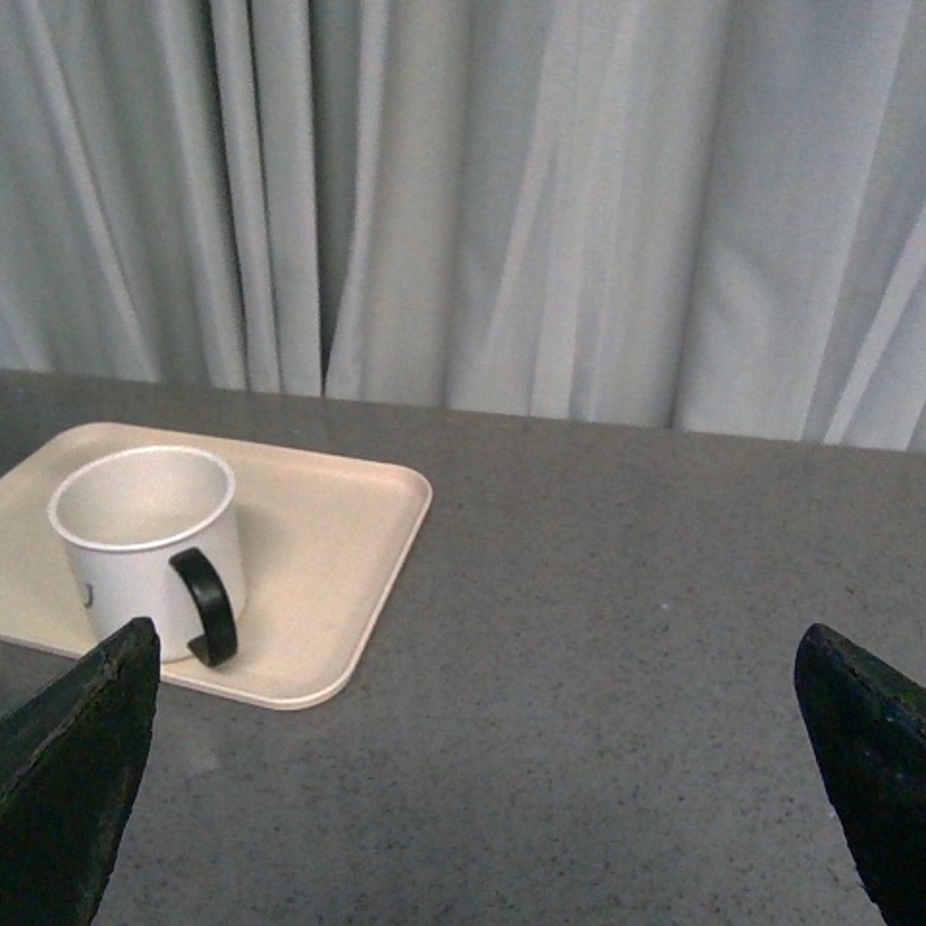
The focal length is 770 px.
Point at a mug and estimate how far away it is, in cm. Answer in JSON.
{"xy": [147, 521], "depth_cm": 44.9}
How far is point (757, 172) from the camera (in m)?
0.50
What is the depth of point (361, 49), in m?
0.52
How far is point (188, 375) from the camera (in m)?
0.72
